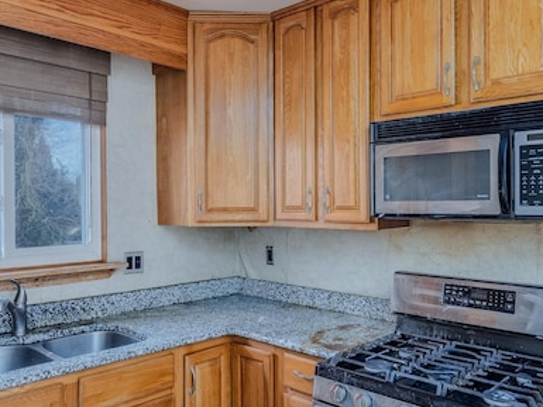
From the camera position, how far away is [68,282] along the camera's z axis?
2.44 metres

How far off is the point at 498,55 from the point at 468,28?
0.16m

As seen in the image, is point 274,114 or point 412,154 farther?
point 274,114

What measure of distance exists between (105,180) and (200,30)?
0.88 meters

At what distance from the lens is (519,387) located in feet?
4.98

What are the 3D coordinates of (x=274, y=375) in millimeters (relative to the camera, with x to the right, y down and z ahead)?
(14, 724, 2159)

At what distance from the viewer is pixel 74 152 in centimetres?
252

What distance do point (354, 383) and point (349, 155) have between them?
96 cm

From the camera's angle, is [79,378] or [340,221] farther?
[340,221]

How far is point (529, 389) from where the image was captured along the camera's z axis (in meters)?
1.49

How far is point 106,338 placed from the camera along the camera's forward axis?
7.75ft

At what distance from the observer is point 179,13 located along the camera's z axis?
250cm

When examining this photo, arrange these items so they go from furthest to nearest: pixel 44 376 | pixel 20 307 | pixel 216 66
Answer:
pixel 216 66, pixel 20 307, pixel 44 376

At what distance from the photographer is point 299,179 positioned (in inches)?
95.7

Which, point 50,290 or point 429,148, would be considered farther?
point 50,290

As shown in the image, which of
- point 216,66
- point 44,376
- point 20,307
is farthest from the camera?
point 216,66

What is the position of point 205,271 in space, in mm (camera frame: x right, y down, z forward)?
(-383, 394, 3010)

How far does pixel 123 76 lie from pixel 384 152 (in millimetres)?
1415

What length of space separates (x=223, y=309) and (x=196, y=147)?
0.86 meters

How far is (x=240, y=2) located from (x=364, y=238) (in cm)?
127

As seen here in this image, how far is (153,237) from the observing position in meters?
2.78

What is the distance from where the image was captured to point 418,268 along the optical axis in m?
2.31

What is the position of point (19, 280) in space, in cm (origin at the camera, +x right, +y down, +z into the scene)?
(-108, 33, 225)
